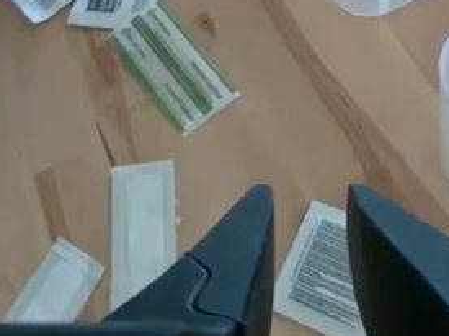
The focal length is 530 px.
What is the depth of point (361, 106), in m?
0.285
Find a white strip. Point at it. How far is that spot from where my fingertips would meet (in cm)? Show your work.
Where the fingertips would meet: pixel (320, 214), depth ≈ 10.9 cm
White strip: pixel (144, 232), depth ≈ 27.5 cm
Ahead = object depth - fingertip depth = 27.5 - 10.9 = 16.6 cm
Right of the fingertips ≈ -7.5 cm
Down from the fingertips ≈ 3.8 cm
Distance = √(ahead² + right² + down²) = √(16.6² + (-7.5)² + 3.8²) = 18.6 cm
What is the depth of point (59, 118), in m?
0.313
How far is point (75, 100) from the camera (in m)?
0.317
